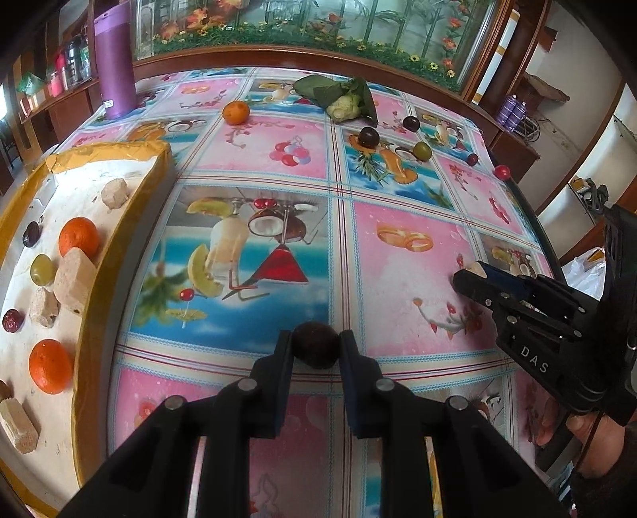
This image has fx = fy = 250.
Depth reading at pixel (430, 236)? Give it in inches. -> 7.7 inches.
Depth reading at pixel (495, 256)? Give it in inches. -> 8.1 inches.
Depth reading at pixel (462, 124)? Give it in inches. -> 14.1 inches.
Depth reading at pixel (116, 189)? Give it in inches. -> 5.5 inches.
